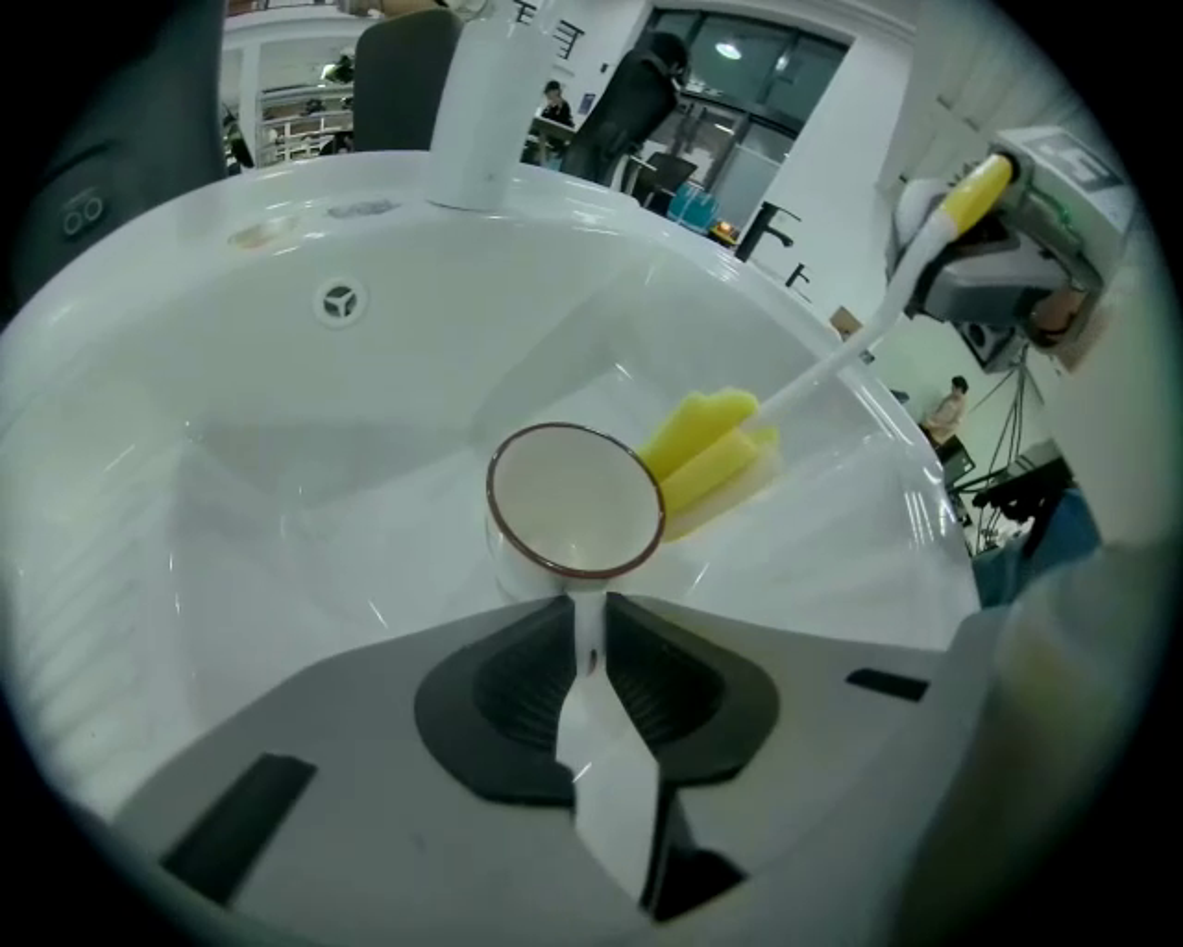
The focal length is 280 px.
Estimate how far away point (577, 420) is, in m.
0.267
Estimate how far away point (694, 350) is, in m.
0.261
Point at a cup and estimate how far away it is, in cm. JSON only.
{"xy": [577, 511], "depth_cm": 12.4}
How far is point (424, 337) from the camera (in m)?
0.148
